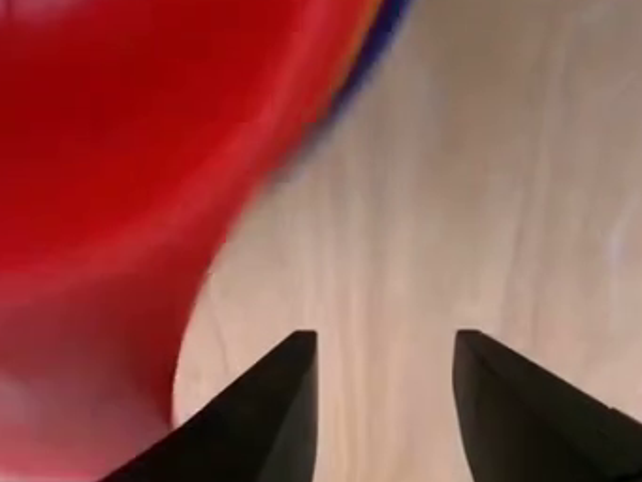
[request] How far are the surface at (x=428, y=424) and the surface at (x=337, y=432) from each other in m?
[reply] 0.026 metres
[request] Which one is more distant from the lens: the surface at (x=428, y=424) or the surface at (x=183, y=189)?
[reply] the surface at (x=428, y=424)
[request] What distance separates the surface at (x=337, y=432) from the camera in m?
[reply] 0.172 metres
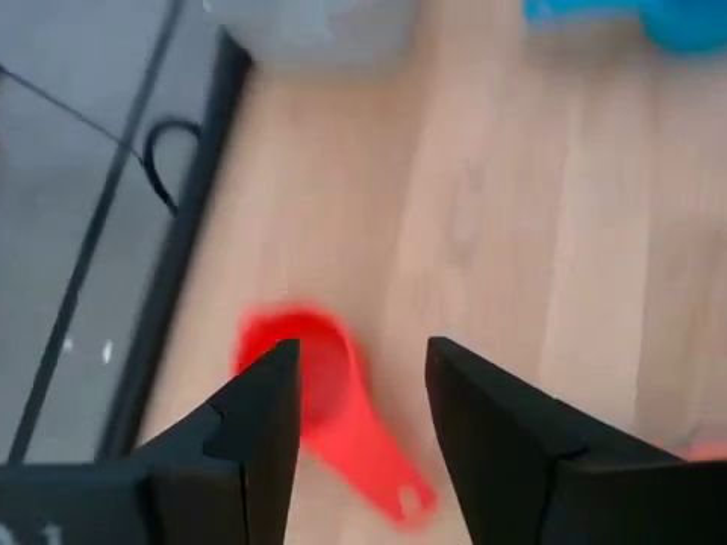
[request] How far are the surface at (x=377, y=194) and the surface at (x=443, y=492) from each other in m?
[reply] 0.189 metres
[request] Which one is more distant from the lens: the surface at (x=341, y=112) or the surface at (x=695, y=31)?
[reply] the surface at (x=341, y=112)
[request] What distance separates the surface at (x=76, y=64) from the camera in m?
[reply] 1.956 metres
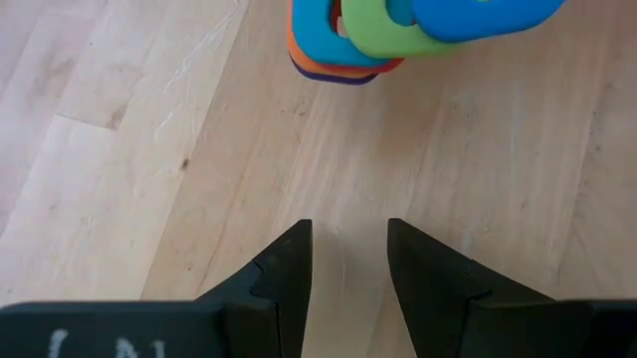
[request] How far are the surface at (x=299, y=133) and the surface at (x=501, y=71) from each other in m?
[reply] 0.075 metres
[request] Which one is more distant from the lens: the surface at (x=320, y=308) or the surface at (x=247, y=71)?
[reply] the surface at (x=247, y=71)
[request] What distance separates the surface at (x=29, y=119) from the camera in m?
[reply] 0.175 metres
